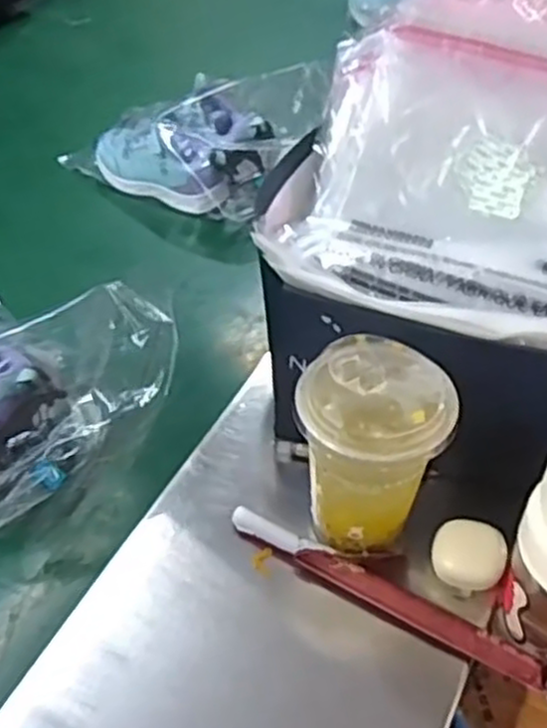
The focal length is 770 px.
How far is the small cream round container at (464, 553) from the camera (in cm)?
52.1
